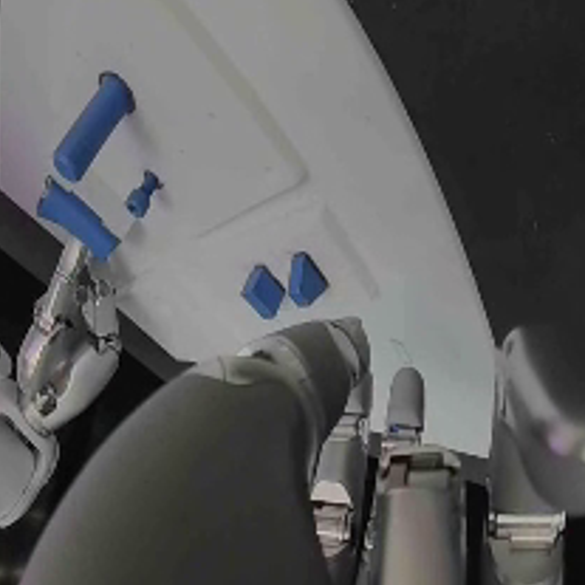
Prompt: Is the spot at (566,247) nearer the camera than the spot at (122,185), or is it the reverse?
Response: the spot at (566,247)

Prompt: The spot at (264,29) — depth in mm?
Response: 125 mm

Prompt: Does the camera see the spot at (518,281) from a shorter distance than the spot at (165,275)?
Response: yep

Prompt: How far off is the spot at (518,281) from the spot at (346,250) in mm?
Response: 77 mm

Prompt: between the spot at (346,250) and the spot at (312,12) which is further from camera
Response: the spot at (346,250)

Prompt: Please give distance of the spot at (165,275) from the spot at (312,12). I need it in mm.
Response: 200 mm

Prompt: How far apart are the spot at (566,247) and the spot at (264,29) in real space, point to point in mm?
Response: 124 mm

